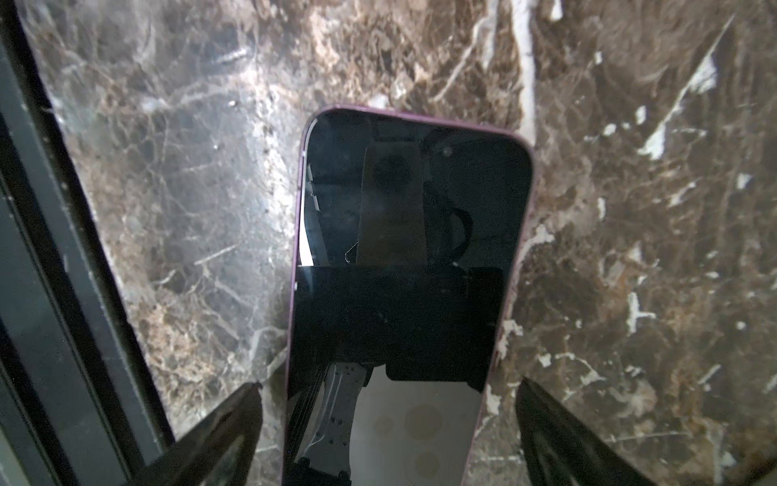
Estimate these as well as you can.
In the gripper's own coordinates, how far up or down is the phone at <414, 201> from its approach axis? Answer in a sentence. I'd say 57 mm up.
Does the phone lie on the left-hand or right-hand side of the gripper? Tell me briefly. Should be right.
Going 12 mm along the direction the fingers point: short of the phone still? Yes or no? Yes
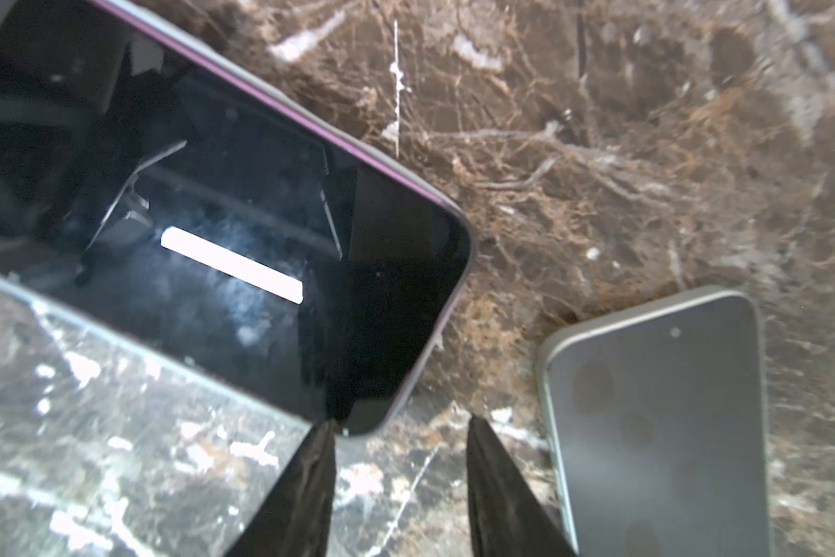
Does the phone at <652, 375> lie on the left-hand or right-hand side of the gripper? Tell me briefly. Should be right.
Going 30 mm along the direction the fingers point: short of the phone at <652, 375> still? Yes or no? No
